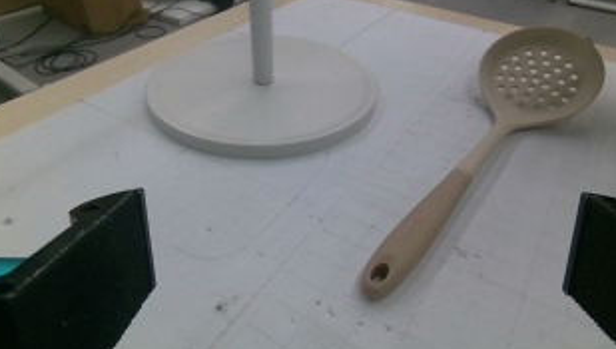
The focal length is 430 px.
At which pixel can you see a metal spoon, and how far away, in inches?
I can't answer that: there isn't a metal spoon in the photo.
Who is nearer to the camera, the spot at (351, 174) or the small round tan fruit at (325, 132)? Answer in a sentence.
I can't spot any small round tan fruit.
Locate the slotted spoon and estimate the distance from the camera (inches).
(431, 214), 10.6 inches
